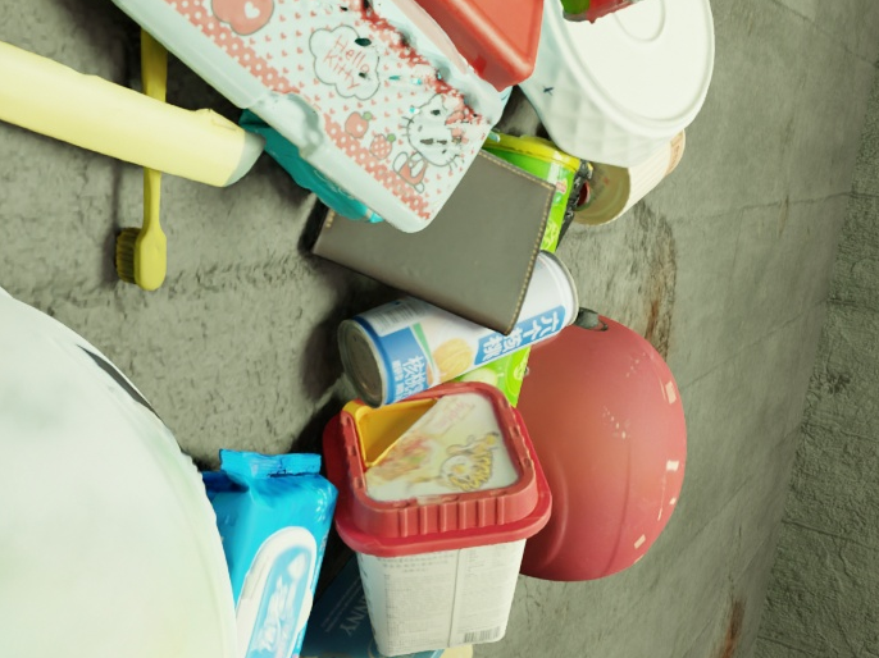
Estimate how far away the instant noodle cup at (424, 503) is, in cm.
66.6
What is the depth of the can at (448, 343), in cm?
67.6
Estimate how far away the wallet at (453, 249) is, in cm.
64.2
